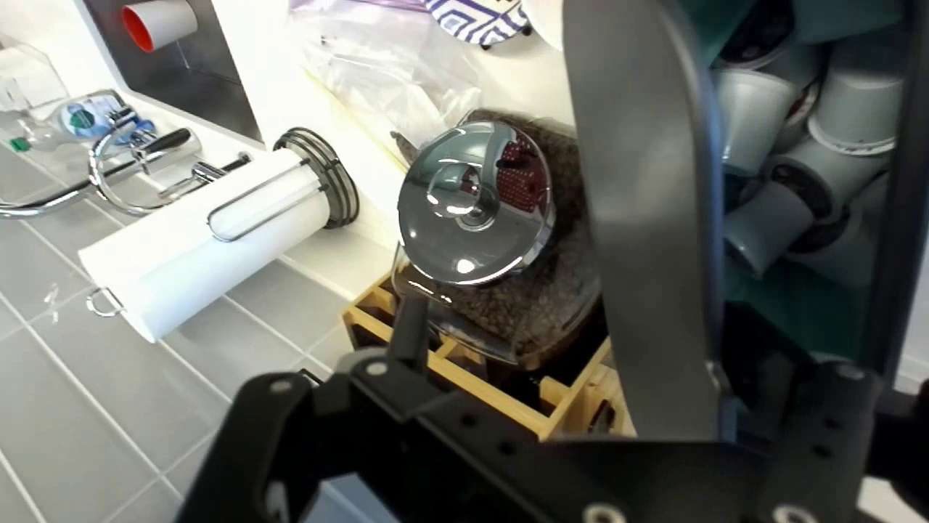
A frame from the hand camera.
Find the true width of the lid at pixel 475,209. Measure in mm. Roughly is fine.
121 mm
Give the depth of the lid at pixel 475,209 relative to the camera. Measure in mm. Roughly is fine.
391 mm
